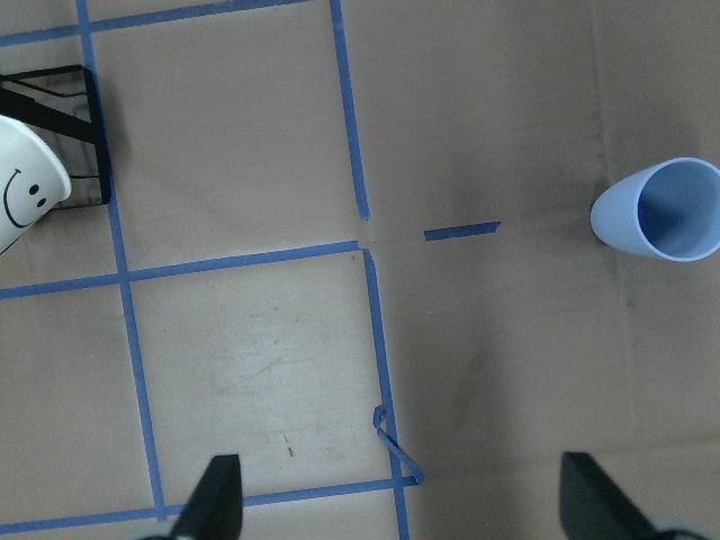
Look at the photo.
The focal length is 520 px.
[request] Using depth, how far is the spot at x=487, y=257 from the spot at x=9, y=452? (Unit: cm) Number only.
[reply] 51.5
[request] Using depth, how far is the spot at x=105, y=253 from the spot at x=74, y=72? (Unit: cm) Number only.
[reply] 17.5
[request] Using depth, how far is the spot at x=570, y=417 from the spot at x=398, y=323? (Unit: cm) Number only.
[reply] 19.3
[request] How far away does the spot at x=187, y=509 sit from the point where this was shot? (Unit: cm) Number only.
[reply] 11.6
[request] Camera-to-spot at x=105, y=253 range? (Unit: cm) Number only.
[reply] 50.7
[request] Work out how far the spot at x=398, y=323 is from the camera's viewpoint. (Unit: cm) Number only.
[reply] 50.8
